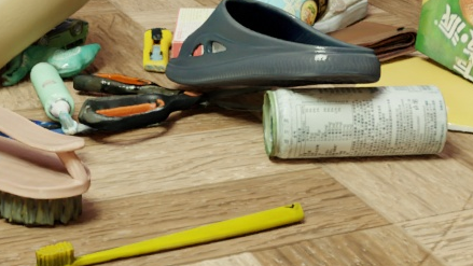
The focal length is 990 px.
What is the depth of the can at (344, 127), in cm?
81.8
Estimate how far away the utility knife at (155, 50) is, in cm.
109.9
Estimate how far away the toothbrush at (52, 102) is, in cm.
87.2
